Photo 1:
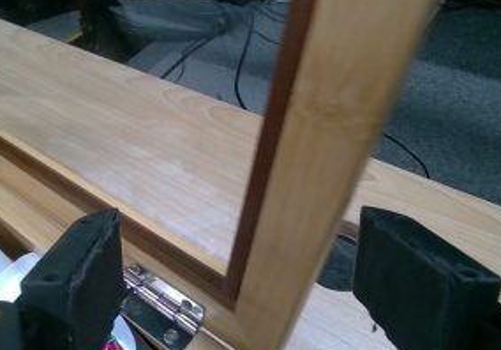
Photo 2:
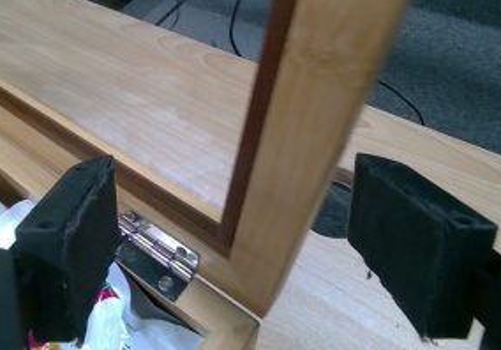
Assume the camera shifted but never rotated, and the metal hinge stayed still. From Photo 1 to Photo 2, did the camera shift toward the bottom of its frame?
yes
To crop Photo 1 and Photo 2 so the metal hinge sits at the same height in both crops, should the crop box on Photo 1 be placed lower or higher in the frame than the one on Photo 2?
lower
